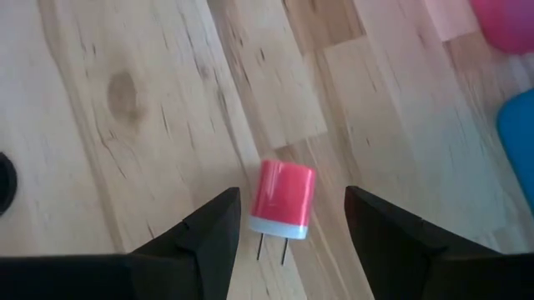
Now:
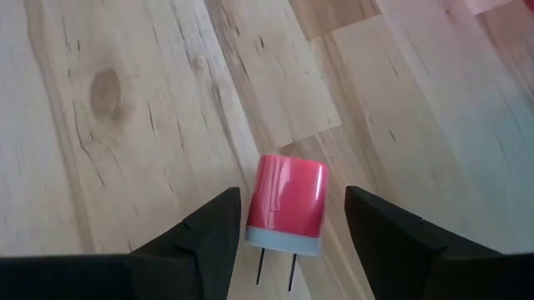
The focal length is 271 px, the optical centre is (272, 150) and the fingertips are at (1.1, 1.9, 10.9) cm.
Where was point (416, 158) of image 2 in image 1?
[386, 162]
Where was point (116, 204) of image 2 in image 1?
[136, 193]
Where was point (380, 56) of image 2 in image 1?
[362, 73]
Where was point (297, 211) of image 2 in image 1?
[290, 206]
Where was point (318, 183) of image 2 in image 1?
[308, 184]
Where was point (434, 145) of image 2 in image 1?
[400, 151]
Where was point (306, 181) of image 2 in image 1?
[299, 182]
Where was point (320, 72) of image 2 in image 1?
[312, 84]
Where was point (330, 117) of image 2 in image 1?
[318, 125]
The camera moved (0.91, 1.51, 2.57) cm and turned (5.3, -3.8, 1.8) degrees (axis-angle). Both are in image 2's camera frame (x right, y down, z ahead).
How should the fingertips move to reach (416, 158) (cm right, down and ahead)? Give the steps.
Match in image 1: (386, 162)
Lens distortion: small
With the camera's turn undone = (386, 162) rotated by (-5.3, 3.8, -1.8) degrees = (410, 184)
Disparity in y = 184 - 158 = 26 px
Pixels from centre = 184 - 150 = 34 px
Depth = (focal length * move down - pixels from centre * move ahead) / disparity = (271 * 1.51 - 34 * 2.57) / 26 = (409.21 - 87.38) / 26 = 321.83 / 26 = 12.4 cm
Right of the camera = (x - centre x) * depth / focal length = (416 - 272) * 12.4 / 271 = 6.6 cm
Down from the camera = (y - centre y) * depth / focal length = (158 - 150) * 12.4 / 271 = 0.4 cm
Offset = (right, down, depth) - fingertips = (6.6, 0.4, 12.4) - (1.1, 1.9, 10.9) = (5.5, -1.5, 1.5) cm
Between the fingers? no
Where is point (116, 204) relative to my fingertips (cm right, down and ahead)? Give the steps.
Match in image 1: (136, 193)
Lens distortion: small
With the camera's turn undone = (136, 193) rotated by (-5.3, 3.8, -1.8) degrees = (157, 221)
Disparity in x = 157 - 116 = 41 px
Pixels from centre = 157 - 272 = -115 px
Depth = (focal length * move right - pixels from centre * move ahead) / disparity = (271 * 0.91 - (-115) * 2.57) / 41 = (246.61 - (-295.55)) / 41 = 542.16 / 41 = 13.2 cm
Right of the camera = (x - centre x) * depth / focal length = (116 - 272) * 13.2 / 271 = -7.6 cm
Down from the camera = (y - centre y) * depth / focal length = (204 - 150) * 13.2 / 271 = 2.6 cm
Offset = (right, down, depth) - fingertips = (-7.6, 2.6, 13.2) - (1.1, 1.9, 10.9) = (-8.7, 0.7, 2.3) cm
Between the fingers? no
